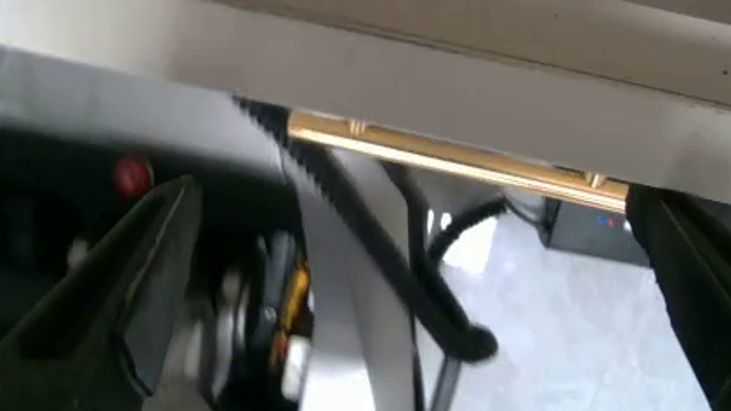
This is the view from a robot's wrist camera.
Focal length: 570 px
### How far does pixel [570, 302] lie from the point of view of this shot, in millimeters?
775

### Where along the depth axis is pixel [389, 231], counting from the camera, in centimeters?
48.8

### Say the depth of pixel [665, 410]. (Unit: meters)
0.848

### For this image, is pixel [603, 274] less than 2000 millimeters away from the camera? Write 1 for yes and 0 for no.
1

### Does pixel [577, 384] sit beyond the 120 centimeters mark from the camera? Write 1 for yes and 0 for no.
0

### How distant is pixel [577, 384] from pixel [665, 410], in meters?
0.143

